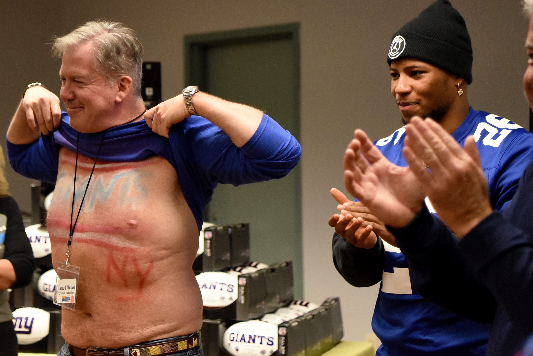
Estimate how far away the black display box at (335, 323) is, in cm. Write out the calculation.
Edges: (329, 297), (341, 339)
Physical span ≈ 25.7 cm
Span in pixels = √((341 − 329)² + (339 − 297)²) = 44 px
Focal length ≈ 610 px
Depth = focal length × physical span / span in pixels = 610 × 25.7 / 44 = 356.3 cm
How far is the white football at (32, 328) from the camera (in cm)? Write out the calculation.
Edges: (12, 321), (49, 321)
Physical span ≈ 20.1 cm
Span in pixels = 49 − 12 = 37 px
Depth = focal length × physical span / span in pixels = 610 × 20.1 / 37 = 331.4 cm
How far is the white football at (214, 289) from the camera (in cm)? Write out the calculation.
Edges: (195, 278), (237, 278)
Physical span ≈ 22.4 cm
Span in pixels = 237 − 195 = 42 px
Depth = focal length × physical span / span in pixels = 610 × 22.4 / 42 = 325.3 cm
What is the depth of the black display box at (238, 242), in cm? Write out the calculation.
Edges: (238, 223), (241, 265)
Physical span ≈ 24.9 cm
Span in pixels = √((241 − 238)² + (265 − 223)²) = 42 px
Depth = focal length × physical span / span in pixels = 610 × 24.9 / 42 = 361.6 cm
